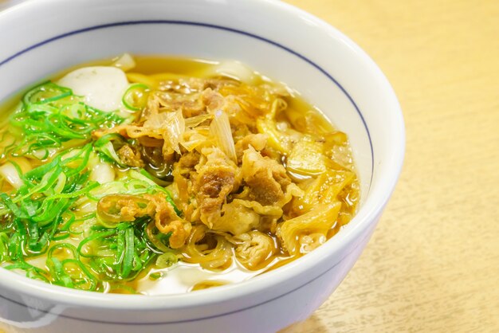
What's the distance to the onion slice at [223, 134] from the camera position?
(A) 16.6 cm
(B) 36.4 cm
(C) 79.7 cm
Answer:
B
